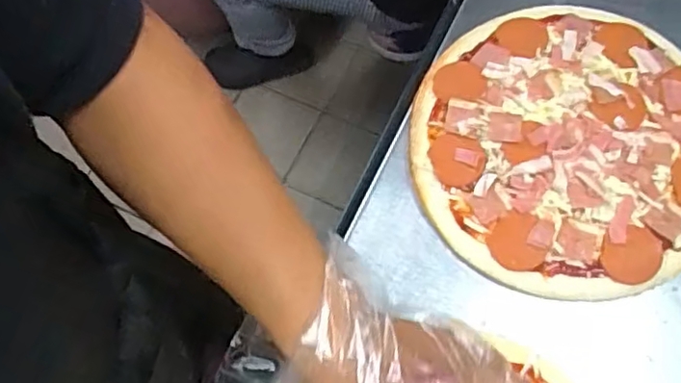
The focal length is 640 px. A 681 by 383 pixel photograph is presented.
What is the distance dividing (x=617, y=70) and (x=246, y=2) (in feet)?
2.798

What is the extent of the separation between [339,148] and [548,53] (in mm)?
1044

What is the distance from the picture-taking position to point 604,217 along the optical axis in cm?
49.3

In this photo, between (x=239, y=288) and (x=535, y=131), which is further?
(x=535, y=131)

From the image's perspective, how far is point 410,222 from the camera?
1.724 feet

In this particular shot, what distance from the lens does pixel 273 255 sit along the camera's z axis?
0.364 m

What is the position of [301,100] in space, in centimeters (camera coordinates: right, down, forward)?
(-9.4, -22.6, 157.7)

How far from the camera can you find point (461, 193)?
1.687 feet

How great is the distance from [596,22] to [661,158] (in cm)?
14.5

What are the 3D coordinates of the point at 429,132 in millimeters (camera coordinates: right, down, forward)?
(75, -50, 533)

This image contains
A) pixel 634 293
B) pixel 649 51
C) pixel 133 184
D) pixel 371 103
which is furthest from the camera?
pixel 371 103

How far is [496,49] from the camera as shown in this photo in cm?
55.1

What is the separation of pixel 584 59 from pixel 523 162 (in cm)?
11.8

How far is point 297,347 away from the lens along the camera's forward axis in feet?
1.193

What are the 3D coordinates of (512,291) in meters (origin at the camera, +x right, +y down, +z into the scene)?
(0.134, 0.077, 0.494)

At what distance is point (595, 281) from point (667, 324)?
0.205ft

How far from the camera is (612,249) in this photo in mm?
486

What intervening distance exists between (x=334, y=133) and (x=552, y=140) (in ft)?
3.518

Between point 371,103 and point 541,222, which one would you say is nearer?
point 541,222

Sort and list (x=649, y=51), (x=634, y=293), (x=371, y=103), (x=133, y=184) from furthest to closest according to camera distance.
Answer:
(x=371, y=103) → (x=649, y=51) → (x=634, y=293) → (x=133, y=184)

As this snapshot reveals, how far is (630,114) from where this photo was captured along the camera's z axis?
0.518 meters

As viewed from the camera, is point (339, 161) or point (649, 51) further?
point (339, 161)

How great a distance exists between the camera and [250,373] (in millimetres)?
400
